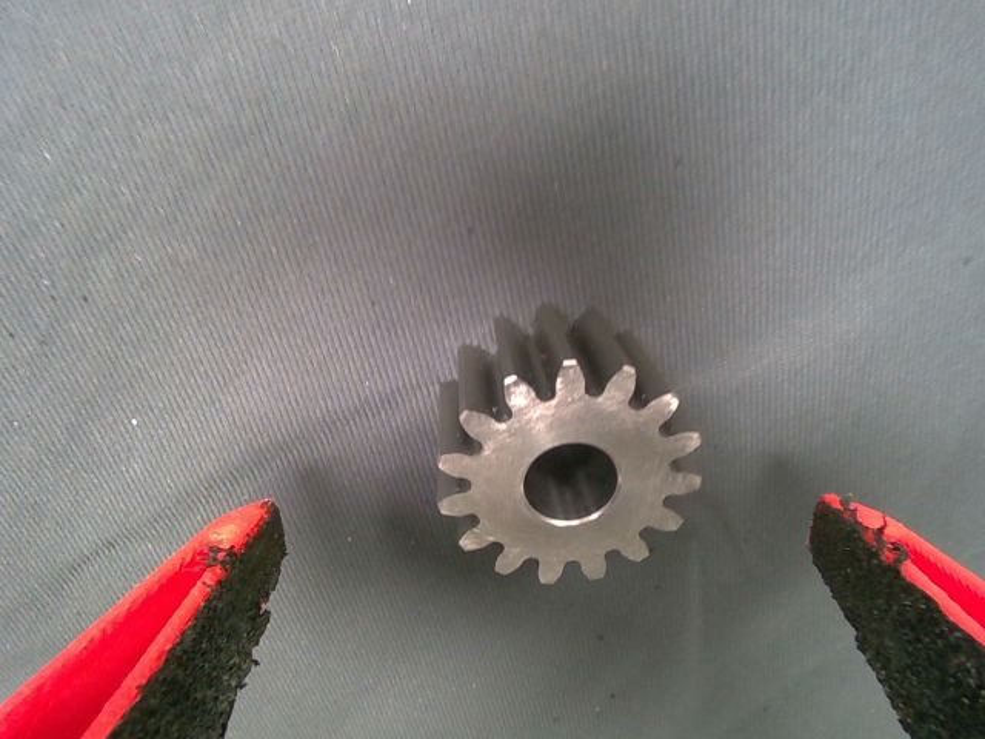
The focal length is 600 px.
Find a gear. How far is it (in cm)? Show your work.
Pixel: (559, 468)
Opposite edges: (440, 444), (699, 444)
Apparent size = 699 - 440 = 259 px
True size: about 3.9 cm
Depth = focal length * true size / apparent size = 600 * 3.9 / 259 = 9.0 cm
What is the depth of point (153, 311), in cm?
9.9
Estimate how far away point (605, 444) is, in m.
0.087
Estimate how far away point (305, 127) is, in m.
0.088
